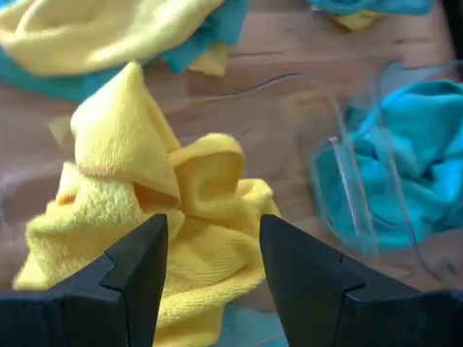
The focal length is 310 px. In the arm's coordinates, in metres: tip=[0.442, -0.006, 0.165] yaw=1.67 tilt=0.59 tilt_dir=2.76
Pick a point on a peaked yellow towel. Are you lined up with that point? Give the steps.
Peaked yellow towel: pixel (158, 183)
Where the gripper would land: (144, 229)
Gap right in the image ≈ -0.010 m, after correcting for the viewing angle (in raw pixels, the point is right of the landing spot)
Gap up in the image ≈ 0.025 m
Image right, in the arm's axes = (cos(yaw), sin(yaw)) = (cos(1.67), sin(1.67)) = (-0.099, 0.995)
Image up, in the arm's axes = (-sin(yaw), cos(yaw)) = (-0.995, -0.099)
Move = gap right · image right + gap up · image up = -0.010 · (-0.099, 0.995) + 0.025 · (-0.995, -0.099) = (-0.024, -0.012) m
New position = tip + move = (0.442, -0.006) + (-0.024, -0.012) = (0.418, -0.018) m
Length of the move = √((-0.024)² + (-0.012)²) = 0.027 m
Lined up (within 0.02 m)? 0.027 ≥ 0.02, so no
